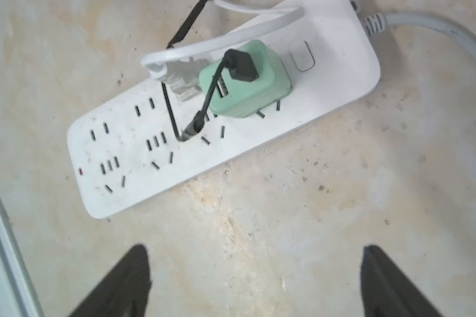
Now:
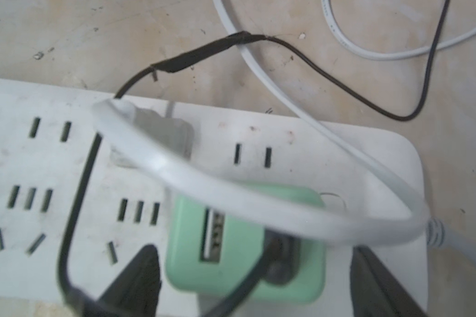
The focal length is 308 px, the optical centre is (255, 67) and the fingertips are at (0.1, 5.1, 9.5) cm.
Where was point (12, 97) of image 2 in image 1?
[119, 104]
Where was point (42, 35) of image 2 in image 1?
[113, 71]
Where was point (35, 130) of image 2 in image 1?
[138, 111]
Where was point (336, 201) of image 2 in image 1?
[301, 43]
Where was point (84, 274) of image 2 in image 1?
[199, 156]
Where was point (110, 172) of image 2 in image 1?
[182, 107]
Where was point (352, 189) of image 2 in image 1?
[307, 32]
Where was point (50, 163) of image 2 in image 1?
[154, 121]
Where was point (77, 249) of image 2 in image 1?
[189, 148]
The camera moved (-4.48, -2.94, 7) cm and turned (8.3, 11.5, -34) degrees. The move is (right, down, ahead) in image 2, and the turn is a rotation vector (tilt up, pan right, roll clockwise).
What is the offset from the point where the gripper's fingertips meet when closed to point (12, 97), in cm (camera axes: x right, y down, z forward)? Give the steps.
In image 1: (119, 104)
Lens distortion: small
Without the rotation = (119, 104) rotated by (-8.3, -11.5, 34) degrees = (28, 41)
Shift in y = 41 − 97 = -56 px
Pixels from centre = 41 − 67 = -26 px
Depth = (focal length × move down − pixels from centre × move ahead) ÷ shift = (308 × (-2.94) − (-26) × 7) ÷ (-56) = (-905.52 − (-182)) ÷ (-56) = -723.52 ÷ (-56) = 12.9 cm
Right of the camera = (x − centre x) × depth ÷ focal length = (12 − 255) × 12.9 ÷ 308 = -10.2 cm
Down from the camera = (y − centre y) × depth ÷ focal length = (97 − 67) × 12.9 ÷ 308 = 1.3 cm
Offset = (right, down, depth) − fingertips = (-10.2, 1.3, 12.9) − (0.1, 5.1, 9.5) = (-10.3, -3.8, 3.4) cm
Between the fingers? no
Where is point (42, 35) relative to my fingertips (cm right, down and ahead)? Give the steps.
In image 1: (113, 71)
Lens distortion: small, but non-square pixels can throw off triangulation
Depth by eye ≈ 16.1 cm
Right of the camera = (x − centre x) × depth ÷ focal length = (42 − 255) × 16.1 ÷ 308 = -11.1 cm
Down from the camera = (y − centre y) × depth ÷ focal length = (35 − 67) × 16.1 ÷ 308 = -1.7 cm
Offset = (right, down, depth) − fingertips = (-11.1, -1.7, 16.1) − (0.1, 5.1, 9.5) = (-11.2, -6.8, 6.6) cm
Between the fingers? no
